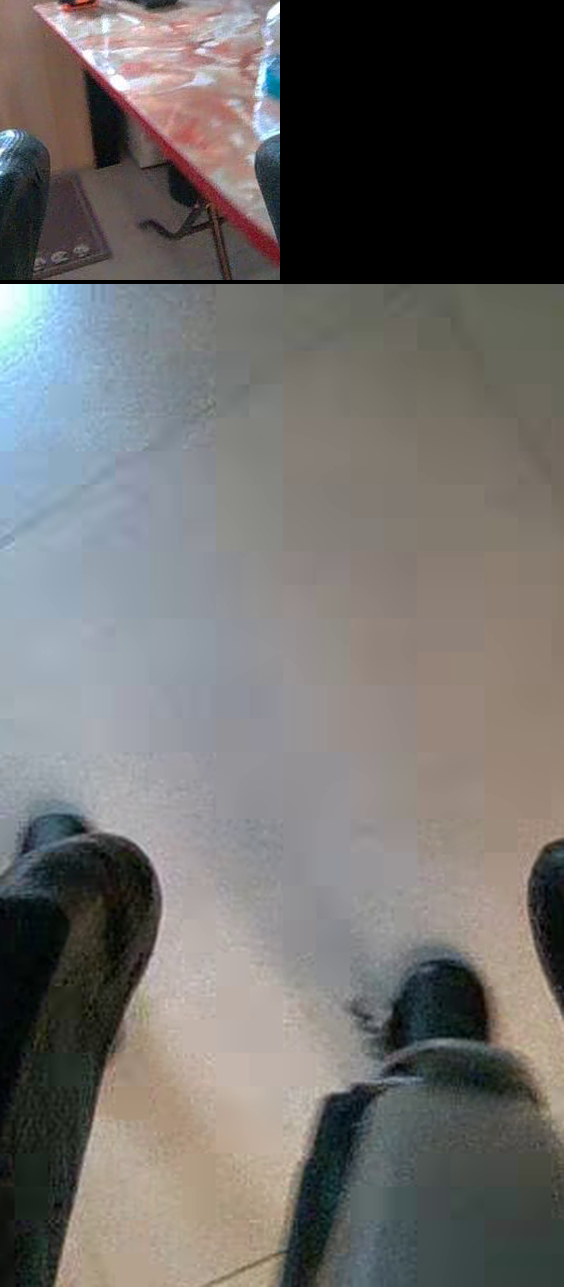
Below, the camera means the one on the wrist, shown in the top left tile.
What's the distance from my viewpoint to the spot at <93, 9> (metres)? ~0.820 metres
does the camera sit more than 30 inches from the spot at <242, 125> nope
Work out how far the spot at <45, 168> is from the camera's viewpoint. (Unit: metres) ~0.098 metres
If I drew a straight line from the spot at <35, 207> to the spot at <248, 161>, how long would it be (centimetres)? ~25.8 centimetres
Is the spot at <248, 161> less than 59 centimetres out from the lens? yep
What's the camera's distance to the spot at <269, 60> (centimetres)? ~32.0 centimetres
